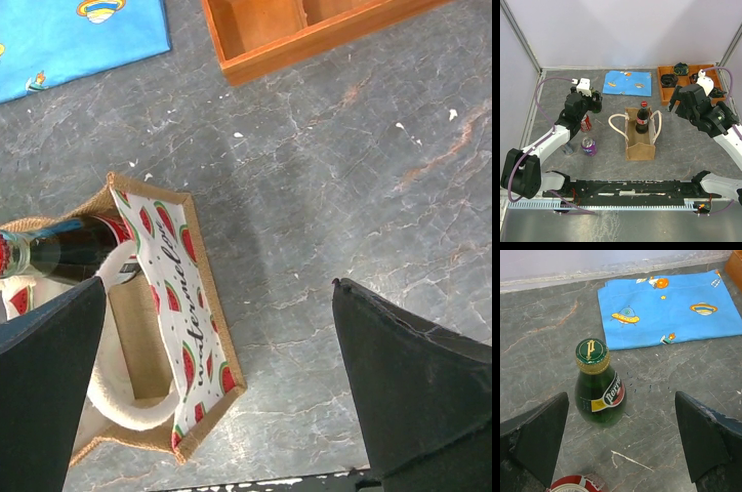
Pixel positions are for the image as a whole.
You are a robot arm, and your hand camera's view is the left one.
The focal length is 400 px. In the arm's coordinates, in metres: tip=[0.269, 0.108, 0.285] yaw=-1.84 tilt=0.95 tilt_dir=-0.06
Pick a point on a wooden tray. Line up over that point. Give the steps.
Wooden tray: at (304, 36)
Where the gripper would land: (292, 272)
Gap right in the image ≈ 0.018 m
Gap up in the image ≈ 0.218 m
Image right, in the arm's axes = (cos(yaw), sin(yaw)) = (cos(-1.84), sin(-1.84)) = (-0.266, -0.964)
Image up, in the arm's axes = (-sin(yaw), cos(yaw)) = (0.964, -0.266)
Move = gap right × image right + gap up × image up = 0.018 × (-0.266, -0.964) + 0.218 × (0.964, -0.266) = (0.205, -0.075) m
Target = tip + move = (0.269, 0.108) + (0.205, -0.075) = (0.474, 0.033) m
Distance to move = √(0.205² + (-0.075)²) = 0.218 m
Already lined up (within 0.02 m)? 0.218 ≥ 0.02, so no
